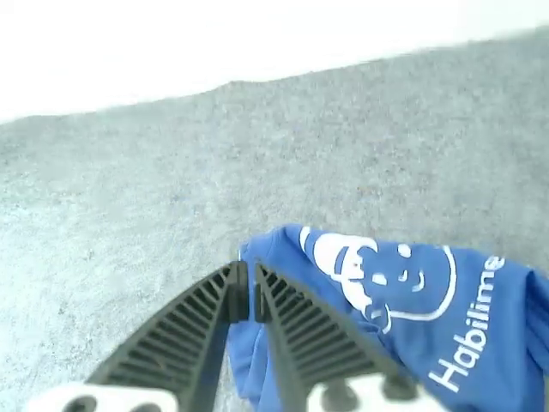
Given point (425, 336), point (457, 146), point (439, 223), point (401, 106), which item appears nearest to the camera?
point (425, 336)

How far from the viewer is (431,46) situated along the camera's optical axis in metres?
0.51

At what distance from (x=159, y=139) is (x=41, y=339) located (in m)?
0.27

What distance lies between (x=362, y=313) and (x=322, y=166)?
0.18m

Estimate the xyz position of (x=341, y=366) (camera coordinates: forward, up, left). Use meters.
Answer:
(0.086, -0.035, -0.015)

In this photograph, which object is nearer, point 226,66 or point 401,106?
point 401,106

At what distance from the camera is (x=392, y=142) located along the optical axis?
43.1cm

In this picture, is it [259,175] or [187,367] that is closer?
[187,367]

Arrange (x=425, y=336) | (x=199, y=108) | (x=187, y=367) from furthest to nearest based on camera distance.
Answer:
1. (x=199, y=108)
2. (x=425, y=336)
3. (x=187, y=367)

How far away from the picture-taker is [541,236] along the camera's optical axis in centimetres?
33.7

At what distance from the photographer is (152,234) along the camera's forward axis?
41.8cm

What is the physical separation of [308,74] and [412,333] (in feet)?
1.23

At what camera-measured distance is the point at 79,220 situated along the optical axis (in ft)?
1.48

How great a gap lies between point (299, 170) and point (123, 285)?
8.66 inches

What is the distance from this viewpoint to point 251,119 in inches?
19.60

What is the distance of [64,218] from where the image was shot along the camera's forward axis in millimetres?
458

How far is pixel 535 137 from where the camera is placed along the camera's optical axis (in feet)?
1.30

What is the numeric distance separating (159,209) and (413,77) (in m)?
0.35

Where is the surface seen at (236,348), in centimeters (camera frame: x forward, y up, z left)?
(31.5, -11.4, 3.0)

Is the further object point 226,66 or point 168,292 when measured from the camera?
point 226,66

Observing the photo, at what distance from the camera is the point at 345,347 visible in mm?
91

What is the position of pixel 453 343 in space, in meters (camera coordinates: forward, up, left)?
(0.266, -0.093, -0.123)

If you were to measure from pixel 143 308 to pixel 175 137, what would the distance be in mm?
232
